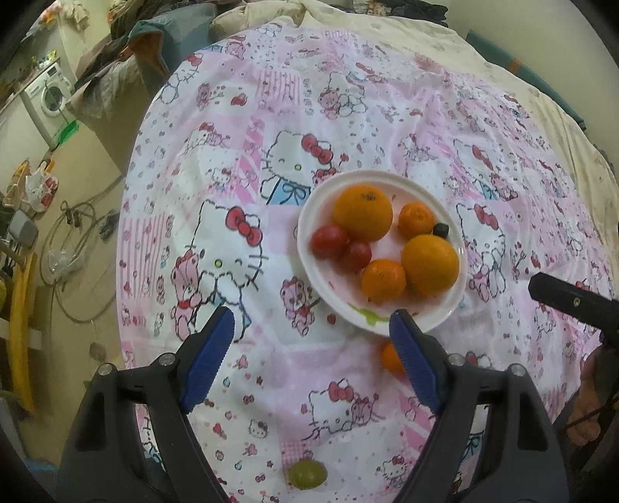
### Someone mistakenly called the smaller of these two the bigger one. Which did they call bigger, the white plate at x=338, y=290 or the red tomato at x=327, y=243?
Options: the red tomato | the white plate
the red tomato

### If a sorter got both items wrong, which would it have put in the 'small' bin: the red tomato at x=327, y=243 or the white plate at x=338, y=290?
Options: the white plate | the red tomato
the white plate

